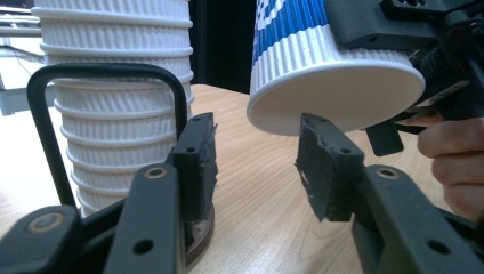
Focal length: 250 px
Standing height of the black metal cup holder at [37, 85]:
12.8 cm
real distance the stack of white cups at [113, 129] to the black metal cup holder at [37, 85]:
3.6 cm
